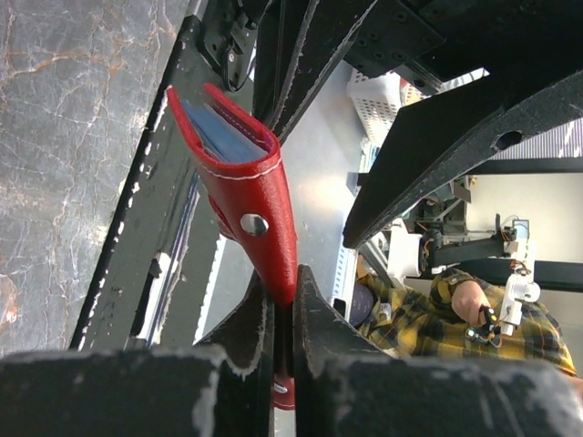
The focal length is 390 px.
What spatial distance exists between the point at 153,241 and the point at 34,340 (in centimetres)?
10.9

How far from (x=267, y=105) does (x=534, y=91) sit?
3.81 inches

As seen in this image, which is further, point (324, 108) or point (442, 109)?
point (324, 108)

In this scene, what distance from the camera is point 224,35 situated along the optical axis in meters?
0.38

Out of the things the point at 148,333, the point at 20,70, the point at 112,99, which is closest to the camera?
the point at 20,70

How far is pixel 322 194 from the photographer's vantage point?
2.104 ft

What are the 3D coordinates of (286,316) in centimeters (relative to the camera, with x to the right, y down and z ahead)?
(-0.1, 2.5, 9.9)

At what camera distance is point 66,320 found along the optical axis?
0.25 metres

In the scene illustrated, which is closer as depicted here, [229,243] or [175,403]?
[175,403]

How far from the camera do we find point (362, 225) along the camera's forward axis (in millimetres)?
177

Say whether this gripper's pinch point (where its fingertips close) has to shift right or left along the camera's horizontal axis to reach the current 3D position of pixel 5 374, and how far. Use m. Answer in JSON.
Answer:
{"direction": "left", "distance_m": 0.021}

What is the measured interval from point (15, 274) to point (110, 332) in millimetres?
83

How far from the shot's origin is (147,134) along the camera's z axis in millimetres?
310

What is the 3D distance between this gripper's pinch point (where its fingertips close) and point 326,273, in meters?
0.53

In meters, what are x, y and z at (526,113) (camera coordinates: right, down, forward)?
(0.081, -0.036, 0.135)

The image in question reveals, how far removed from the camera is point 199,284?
36.6 cm

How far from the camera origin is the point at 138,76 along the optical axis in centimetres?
29.9

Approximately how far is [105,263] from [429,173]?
228 mm

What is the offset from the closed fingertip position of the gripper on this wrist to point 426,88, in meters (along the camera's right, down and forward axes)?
(0.068, -0.082, 0.042)

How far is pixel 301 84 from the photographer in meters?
0.13

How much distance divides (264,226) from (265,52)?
0.337ft

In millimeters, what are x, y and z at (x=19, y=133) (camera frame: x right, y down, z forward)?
(-156, -49, 223)

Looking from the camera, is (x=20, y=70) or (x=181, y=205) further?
(x=181, y=205)

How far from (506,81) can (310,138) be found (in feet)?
1.49

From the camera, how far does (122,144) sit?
0.29 metres

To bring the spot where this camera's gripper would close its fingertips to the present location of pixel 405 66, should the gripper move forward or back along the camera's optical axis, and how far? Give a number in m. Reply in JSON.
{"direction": "forward", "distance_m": 0.029}

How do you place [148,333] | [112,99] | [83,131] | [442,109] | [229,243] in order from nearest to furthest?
1. [442,109]
2. [83,131]
3. [112,99]
4. [148,333]
5. [229,243]
